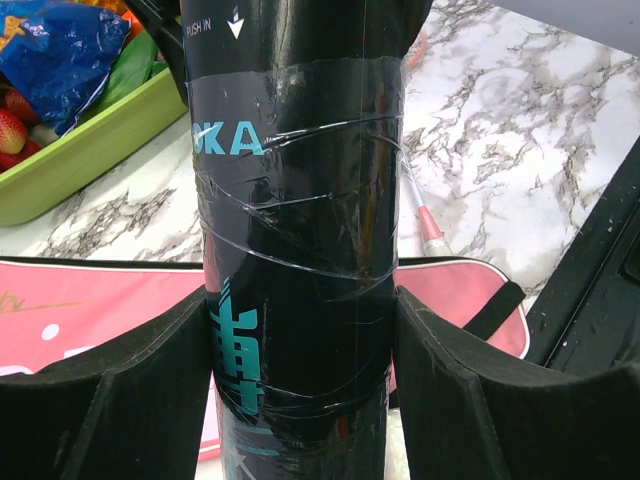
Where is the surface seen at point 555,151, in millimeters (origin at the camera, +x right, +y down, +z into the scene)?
(274, -110, 456)

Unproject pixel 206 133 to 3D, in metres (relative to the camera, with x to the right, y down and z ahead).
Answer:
(-0.031, -0.030, 0.104)

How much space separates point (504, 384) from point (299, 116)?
0.071 meters

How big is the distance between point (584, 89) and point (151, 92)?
0.539 m

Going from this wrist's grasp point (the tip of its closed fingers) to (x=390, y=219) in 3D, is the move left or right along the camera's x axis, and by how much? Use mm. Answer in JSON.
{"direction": "right", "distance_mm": 26}

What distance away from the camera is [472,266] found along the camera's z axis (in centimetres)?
33.6

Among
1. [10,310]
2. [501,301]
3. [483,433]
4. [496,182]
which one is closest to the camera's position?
[483,433]

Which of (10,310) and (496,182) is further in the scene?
(496,182)

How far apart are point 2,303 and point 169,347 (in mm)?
387

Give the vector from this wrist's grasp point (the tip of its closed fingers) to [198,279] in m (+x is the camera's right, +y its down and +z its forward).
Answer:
(-0.113, 0.015, 0.228)

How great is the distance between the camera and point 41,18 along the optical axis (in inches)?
15.55

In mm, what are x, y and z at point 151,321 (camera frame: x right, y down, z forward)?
(-46, 21, 104)

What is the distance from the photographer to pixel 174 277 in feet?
1.244

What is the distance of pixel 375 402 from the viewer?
0.126 metres

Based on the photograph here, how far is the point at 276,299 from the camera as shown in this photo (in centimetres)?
10.5

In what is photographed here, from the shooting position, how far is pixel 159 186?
45.5 cm

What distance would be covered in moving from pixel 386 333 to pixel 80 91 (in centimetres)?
43.8

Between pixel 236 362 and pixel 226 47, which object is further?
pixel 236 362

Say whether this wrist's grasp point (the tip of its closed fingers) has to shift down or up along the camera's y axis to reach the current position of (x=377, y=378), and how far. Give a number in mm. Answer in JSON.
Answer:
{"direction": "down", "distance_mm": 24}

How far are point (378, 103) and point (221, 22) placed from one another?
0.140ft

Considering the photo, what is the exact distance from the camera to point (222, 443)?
5.20 inches

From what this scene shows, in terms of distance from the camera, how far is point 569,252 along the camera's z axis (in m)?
0.393

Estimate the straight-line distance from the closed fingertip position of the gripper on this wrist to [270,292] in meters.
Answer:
0.045

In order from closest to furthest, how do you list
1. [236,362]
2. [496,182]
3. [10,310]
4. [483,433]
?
[483,433], [236,362], [10,310], [496,182]

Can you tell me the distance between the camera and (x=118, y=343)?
8.9cm

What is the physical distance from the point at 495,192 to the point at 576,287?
0.414 ft

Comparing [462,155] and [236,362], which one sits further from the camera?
[462,155]
